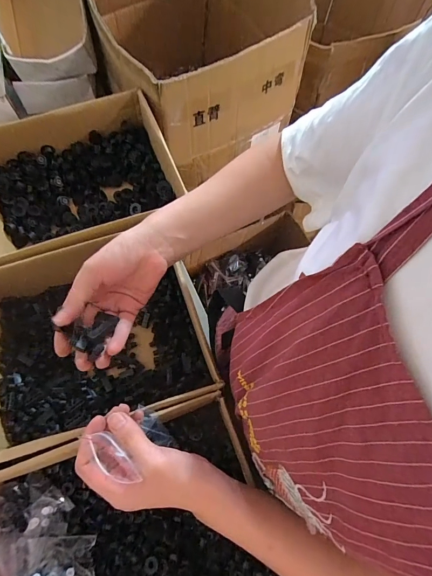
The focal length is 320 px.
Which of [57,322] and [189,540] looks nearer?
[57,322]

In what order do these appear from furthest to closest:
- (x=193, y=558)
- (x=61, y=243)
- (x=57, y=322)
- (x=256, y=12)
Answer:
(x=256, y=12) → (x=61, y=243) → (x=193, y=558) → (x=57, y=322)

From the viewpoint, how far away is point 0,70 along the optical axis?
1.961ft

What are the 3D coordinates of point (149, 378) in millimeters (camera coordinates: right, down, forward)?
(-104, 143, 464)

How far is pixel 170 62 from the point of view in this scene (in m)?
1.01

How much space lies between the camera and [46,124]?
0.55m

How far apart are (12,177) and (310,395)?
1.983ft

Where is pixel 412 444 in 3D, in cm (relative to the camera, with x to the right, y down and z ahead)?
(10.9, 9.0, 17.6)

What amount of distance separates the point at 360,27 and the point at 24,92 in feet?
3.67

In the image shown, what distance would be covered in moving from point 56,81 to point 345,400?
2.500 feet

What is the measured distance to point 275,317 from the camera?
0.848 feet

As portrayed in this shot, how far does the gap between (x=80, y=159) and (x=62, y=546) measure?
61.6 centimetres

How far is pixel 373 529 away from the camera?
19.4cm

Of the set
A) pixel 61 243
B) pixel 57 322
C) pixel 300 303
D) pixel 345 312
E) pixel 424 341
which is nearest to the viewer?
pixel 424 341

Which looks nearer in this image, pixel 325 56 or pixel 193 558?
pixel 193 558

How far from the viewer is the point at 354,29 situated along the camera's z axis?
1.18m

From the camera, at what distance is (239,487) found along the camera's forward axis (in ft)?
0.96

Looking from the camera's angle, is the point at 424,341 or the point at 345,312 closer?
the point at 424,341

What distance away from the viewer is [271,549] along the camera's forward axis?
0.875ft

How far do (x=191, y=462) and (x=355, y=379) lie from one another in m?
0.17

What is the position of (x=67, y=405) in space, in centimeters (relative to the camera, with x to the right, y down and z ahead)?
(-21.9, 17.6, 43.4)

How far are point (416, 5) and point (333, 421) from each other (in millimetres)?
1427

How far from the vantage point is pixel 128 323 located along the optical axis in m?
0.33
